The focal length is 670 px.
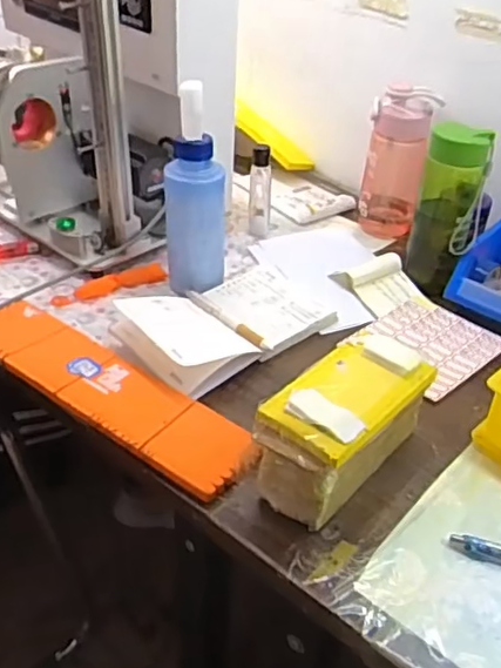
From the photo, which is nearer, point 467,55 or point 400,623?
point 400,623

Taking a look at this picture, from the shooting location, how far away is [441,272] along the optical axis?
2.576 ft

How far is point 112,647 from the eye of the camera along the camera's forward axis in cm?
107.5

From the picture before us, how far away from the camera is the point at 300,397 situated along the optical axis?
51.9cm

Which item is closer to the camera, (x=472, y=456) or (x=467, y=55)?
(x=472, y=456)

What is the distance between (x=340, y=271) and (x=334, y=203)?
0.584 feet

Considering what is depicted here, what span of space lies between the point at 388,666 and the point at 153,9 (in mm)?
688

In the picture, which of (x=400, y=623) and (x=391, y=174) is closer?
(x=400, y=623)

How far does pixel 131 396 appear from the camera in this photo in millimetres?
643

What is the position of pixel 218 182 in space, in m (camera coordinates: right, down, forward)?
(-0.032, -0.159, 0.732)

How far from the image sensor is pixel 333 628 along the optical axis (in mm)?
470

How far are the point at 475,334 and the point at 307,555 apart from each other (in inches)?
14.00

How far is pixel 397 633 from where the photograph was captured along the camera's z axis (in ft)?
1.482

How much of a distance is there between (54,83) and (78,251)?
192 mm

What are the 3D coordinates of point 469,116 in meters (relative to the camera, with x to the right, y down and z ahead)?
(0.283, -0.275, 0.862)

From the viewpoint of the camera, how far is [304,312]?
2.470 feet

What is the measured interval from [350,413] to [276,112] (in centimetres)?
70.5

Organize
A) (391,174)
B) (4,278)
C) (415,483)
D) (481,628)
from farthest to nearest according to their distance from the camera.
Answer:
(391,174), (4,278), (415,483), (481,628)

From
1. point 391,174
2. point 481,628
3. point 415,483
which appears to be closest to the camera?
point 481,628

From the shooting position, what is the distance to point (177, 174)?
2.399 feet

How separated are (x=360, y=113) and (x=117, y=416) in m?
0.602

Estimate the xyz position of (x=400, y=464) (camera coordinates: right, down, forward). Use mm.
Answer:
(137, 119, 589)

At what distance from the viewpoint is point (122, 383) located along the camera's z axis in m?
0.655
